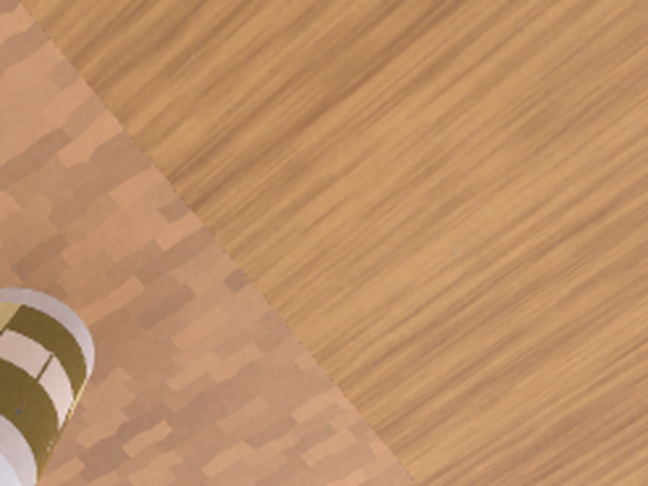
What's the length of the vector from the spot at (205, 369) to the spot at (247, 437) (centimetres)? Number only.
4.8
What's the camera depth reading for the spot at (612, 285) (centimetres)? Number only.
33.5
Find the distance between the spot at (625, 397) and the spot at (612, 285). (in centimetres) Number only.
7.2
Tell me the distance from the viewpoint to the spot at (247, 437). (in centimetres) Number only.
35.8
